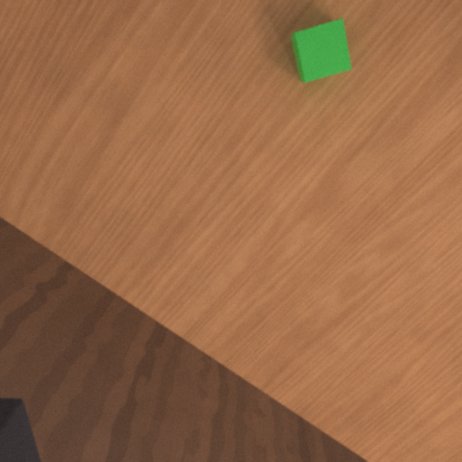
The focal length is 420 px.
required lateral move for the block: Right
gripper tip distance to the surface at (358, 376): 0.391 meters
forward gap from the jaw tips along the gripper's pointing direction to the block: 0.261 meters
